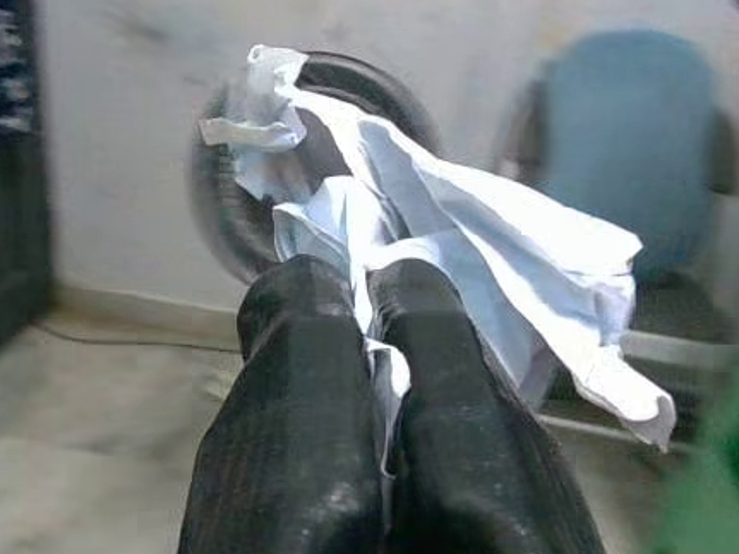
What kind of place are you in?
An indoor room with pale walls
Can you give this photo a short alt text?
Two black gripper fingers hold up a crumpled white item in a room with a blurry background.
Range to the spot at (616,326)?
11.1 centimetres
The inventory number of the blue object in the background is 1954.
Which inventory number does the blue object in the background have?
Number 1954
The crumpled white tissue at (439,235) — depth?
11.7 centimetres
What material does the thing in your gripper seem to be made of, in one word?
Cloth
